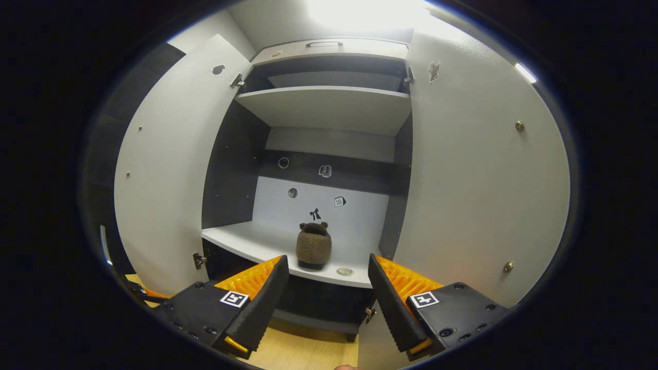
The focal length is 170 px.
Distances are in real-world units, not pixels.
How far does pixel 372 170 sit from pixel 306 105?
320 millimetres

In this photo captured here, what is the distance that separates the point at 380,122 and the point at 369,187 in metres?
0.25

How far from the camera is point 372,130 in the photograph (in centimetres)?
51.5

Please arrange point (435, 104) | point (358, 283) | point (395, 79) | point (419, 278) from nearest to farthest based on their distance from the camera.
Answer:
point (419, 278) < point (435, 104) < point (358, 283) < point (395, 79)

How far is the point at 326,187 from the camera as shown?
0.56m

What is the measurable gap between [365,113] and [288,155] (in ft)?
1.07

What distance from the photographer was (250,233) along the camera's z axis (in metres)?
0.46

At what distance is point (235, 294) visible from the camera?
61mm

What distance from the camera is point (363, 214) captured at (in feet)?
1.77

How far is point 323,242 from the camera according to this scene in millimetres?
311

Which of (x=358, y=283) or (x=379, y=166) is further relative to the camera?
(x=379, y=166)

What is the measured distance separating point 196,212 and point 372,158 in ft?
1.86

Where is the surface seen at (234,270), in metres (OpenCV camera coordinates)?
(-0.342, 0.329, 0.447)

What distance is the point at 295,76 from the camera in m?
0.42

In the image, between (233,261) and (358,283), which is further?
(233,261)

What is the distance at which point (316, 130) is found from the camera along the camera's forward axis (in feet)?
1.89

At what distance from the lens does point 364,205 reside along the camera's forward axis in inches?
21.25

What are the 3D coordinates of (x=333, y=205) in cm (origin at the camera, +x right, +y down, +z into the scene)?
(1.2, 6.5, 55.6)

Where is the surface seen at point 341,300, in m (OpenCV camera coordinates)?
(0.037, 0.396, 0.403)

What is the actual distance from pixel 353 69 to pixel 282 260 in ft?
1.77

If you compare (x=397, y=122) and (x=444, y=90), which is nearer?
(x=444, y=90)

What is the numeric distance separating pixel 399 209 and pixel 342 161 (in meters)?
0.28

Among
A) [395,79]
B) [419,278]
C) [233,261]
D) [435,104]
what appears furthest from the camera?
[233,261]
